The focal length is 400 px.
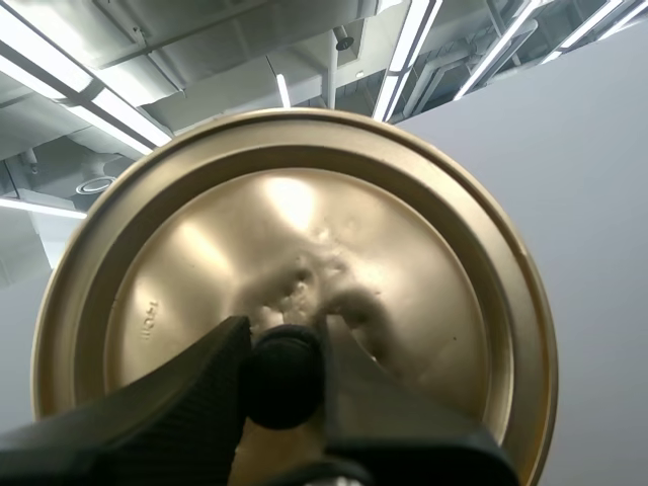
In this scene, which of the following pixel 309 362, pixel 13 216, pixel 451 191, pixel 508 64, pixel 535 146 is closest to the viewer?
pixel 309 362

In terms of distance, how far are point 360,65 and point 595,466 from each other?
3.937 metres

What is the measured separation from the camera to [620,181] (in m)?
0.444

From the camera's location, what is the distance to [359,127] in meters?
0.151

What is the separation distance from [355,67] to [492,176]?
3796 millimetres

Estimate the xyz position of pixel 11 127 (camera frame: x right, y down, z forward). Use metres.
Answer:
(-1.886, -0.679, 2.301)

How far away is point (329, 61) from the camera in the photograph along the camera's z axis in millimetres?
3440

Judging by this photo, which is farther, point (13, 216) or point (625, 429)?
point (13, 216)

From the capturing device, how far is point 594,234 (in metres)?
0.442

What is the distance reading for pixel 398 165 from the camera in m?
0.149

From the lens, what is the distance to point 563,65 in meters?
0.441

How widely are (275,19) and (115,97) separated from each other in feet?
3.270

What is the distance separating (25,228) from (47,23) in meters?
2.182

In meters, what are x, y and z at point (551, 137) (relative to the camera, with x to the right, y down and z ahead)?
(0.247, -0.118, 0.439)

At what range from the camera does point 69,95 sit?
1874 mm

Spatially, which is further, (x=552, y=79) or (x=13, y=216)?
(x=13, y=216)

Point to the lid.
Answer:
(425, 294)

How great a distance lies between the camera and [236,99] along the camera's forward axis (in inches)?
138.24
